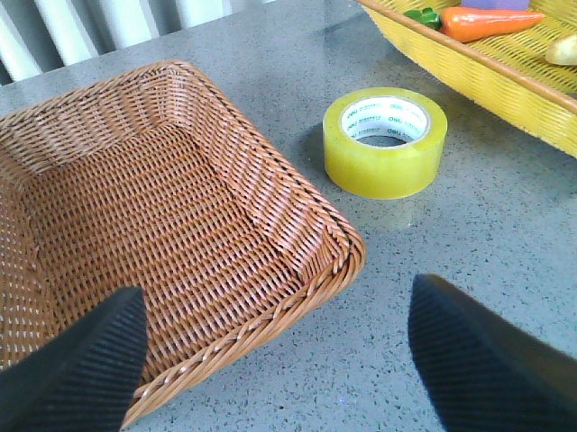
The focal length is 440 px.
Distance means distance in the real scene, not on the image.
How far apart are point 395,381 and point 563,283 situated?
0.477 feet

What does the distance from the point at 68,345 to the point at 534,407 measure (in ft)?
0.25

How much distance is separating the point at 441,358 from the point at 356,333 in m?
0.23

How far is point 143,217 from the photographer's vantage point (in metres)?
0.39

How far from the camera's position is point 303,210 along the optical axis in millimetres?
324

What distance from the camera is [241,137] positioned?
1.258ft

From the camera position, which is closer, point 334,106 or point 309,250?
point 309,250

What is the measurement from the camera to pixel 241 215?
38.4 cm

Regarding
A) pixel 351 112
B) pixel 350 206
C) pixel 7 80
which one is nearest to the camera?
pixel 350 206

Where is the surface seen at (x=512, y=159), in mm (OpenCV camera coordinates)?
(207, -34, 413)

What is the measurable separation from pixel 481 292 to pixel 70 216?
0.35 meters

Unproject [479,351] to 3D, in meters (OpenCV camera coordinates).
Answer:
(0.033, 0.027, 0.077)

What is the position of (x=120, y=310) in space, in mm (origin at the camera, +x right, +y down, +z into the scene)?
(-35, 24, 91)

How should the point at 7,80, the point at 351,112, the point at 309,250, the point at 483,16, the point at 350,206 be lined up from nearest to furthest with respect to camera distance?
the point at 309,250 < the point at 350,206 < the point at 351,112 < the point at 483,16 < the point at 7,80

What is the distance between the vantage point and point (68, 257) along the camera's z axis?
36.7 cm

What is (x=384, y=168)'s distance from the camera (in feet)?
1.23

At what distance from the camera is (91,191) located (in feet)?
1.39

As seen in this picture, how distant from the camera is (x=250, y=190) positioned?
37.9cm

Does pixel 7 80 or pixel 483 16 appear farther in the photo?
pixel 7 80

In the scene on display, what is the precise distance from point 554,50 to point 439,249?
31.0 centimetres

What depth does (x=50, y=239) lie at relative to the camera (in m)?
0.38

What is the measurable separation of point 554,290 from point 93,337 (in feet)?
1.08

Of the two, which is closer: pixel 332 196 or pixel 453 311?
pixel 453 311
